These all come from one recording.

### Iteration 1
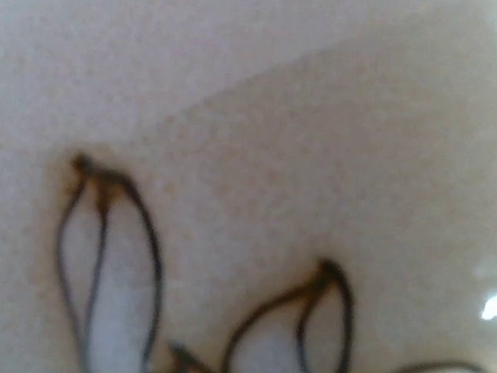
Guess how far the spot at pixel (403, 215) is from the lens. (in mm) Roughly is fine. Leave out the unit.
290

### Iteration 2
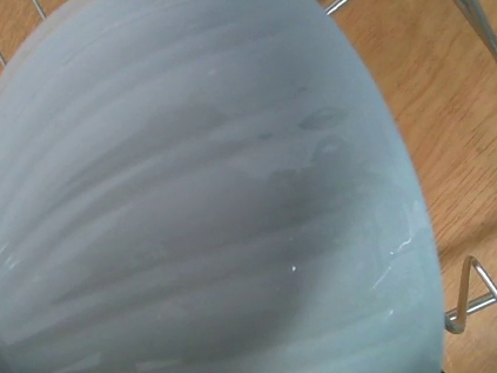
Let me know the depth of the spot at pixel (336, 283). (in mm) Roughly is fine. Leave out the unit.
62
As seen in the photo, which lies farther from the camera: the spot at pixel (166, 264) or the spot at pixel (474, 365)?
spot at pixel (474, 365)
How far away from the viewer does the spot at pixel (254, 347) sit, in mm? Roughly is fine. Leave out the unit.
61
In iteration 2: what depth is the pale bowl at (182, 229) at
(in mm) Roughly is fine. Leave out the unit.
59
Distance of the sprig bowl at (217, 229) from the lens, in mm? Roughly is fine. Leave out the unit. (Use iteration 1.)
288
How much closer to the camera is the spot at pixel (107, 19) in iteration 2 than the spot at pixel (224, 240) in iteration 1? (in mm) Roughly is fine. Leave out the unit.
218
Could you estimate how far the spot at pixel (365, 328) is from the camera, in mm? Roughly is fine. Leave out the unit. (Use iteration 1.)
281
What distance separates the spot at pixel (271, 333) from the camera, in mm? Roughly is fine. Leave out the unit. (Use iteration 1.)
283
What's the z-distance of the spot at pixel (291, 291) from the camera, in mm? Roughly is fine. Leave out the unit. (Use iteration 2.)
61
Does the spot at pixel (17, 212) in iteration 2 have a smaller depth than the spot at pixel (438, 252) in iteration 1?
yes
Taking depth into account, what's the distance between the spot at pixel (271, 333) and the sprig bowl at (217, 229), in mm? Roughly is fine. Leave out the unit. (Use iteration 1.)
72
